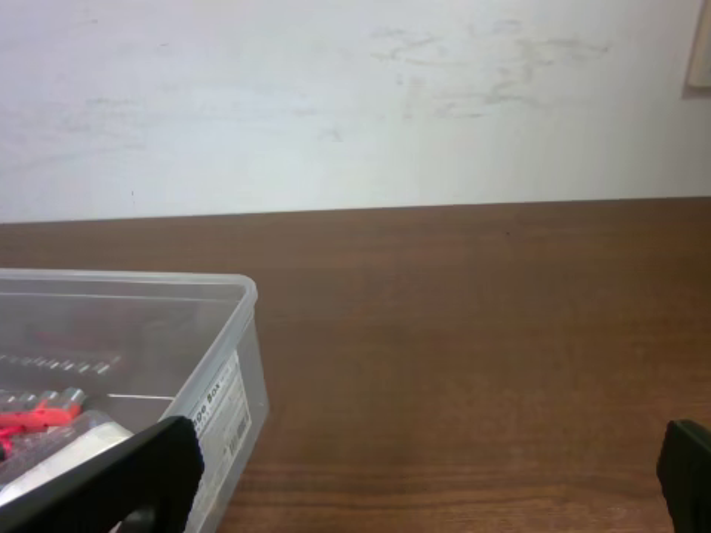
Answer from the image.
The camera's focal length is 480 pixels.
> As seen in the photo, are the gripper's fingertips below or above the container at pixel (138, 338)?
below
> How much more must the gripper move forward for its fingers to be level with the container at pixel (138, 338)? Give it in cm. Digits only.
19.0
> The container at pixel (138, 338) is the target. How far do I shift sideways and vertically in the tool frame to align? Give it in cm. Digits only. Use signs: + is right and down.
(-18.8, 10.1)
